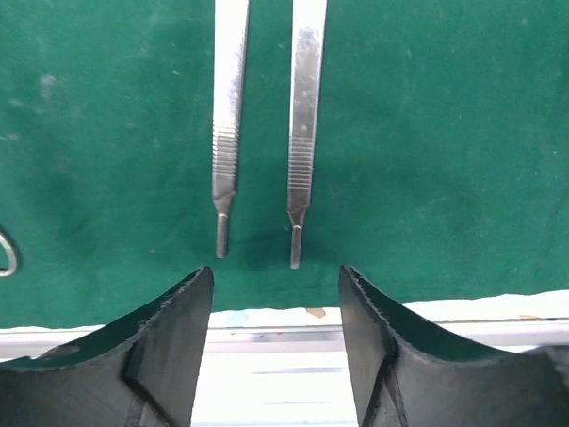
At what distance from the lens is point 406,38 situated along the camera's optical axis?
0.130 meters

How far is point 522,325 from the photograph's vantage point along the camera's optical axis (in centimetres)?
19.7

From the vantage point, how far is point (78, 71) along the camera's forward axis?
0.139m

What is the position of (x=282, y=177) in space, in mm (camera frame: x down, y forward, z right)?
(-15, 156, -1)

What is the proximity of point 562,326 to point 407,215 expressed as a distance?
0.400 ft

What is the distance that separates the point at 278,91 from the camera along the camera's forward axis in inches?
5.53

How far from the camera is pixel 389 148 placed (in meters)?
0.149

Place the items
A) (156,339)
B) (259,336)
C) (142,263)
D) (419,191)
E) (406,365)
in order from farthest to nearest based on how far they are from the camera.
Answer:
(259,336) → (142,263) → (419,191) → (156,339) → (406,365)

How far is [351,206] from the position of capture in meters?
0.162

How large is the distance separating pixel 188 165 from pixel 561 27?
14.9 cm

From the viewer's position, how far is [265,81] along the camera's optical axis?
13.9cm

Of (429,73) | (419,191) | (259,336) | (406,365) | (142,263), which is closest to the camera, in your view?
(406,365)

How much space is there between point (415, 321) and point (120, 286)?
15.0cm

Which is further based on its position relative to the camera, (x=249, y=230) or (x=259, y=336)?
(x=259, y=336)

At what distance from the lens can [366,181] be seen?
6.14 inches

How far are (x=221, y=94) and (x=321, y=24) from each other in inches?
1.77

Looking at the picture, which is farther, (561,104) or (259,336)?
(259,336)

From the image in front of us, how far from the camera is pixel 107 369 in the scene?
0.210 feet

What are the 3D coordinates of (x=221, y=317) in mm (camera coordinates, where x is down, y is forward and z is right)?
(55, 198, -33)

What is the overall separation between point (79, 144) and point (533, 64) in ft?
0.591

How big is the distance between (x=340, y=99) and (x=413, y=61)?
3.0cm

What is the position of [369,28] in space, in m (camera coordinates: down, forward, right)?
(-0.066, 0.129, 0.031)

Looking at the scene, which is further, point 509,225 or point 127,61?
point 509,225
